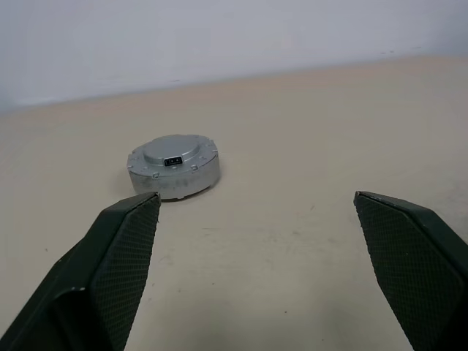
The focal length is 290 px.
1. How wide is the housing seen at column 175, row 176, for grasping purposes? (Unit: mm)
78 mm
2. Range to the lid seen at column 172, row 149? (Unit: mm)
254 mm
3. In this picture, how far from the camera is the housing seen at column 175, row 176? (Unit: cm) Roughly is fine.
24 cm
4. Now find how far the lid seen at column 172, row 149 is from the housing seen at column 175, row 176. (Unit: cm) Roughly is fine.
3 cm
